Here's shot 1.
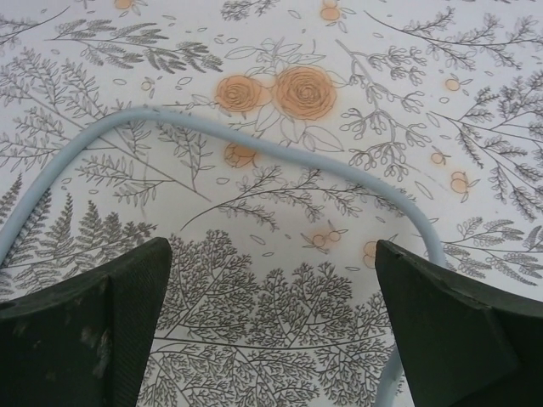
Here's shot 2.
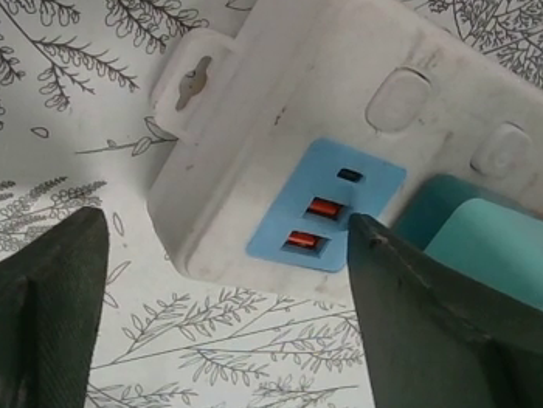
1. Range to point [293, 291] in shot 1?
Estimated at 0.175 metres.
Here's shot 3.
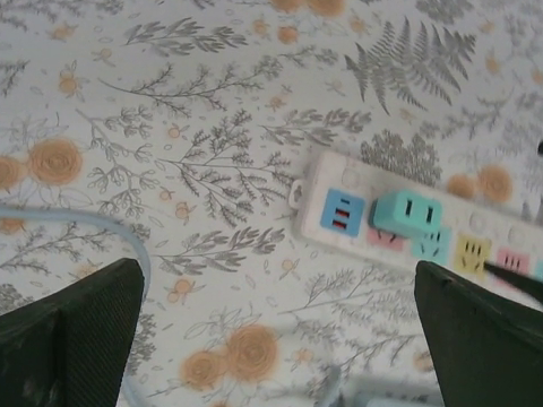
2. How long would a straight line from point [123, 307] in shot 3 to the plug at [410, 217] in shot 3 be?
The distance is about 0.251 metres.
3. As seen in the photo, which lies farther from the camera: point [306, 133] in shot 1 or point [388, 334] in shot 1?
I think point [306, 133] in shot 1.
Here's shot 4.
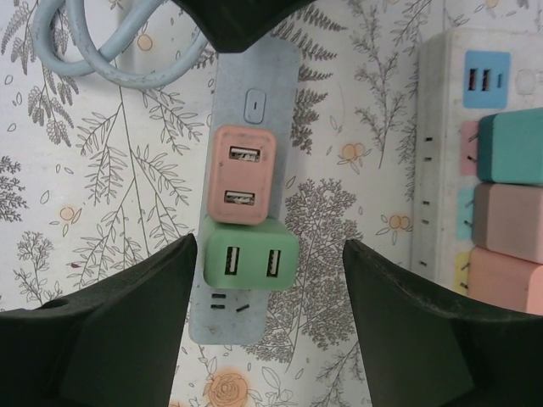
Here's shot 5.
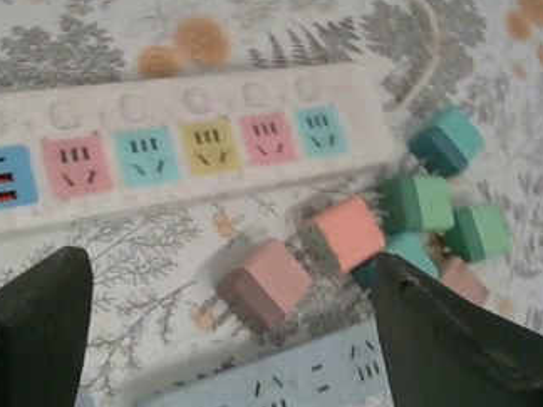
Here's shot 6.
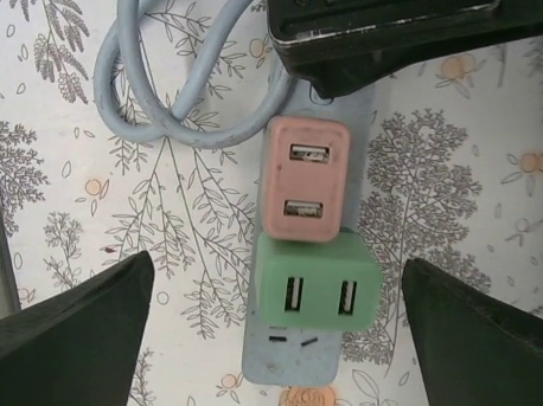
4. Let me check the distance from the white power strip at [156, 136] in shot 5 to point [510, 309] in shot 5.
Approximately 0.312 metres.
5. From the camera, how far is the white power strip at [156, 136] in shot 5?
The white power strip at [156, 136] in shot 5 sits about 0.389 metres away.
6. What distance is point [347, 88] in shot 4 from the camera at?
Point [347, 88] in shot 4 sits about 0.218 metres away.
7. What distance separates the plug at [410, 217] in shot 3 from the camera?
About 0.333 metres from the camera.
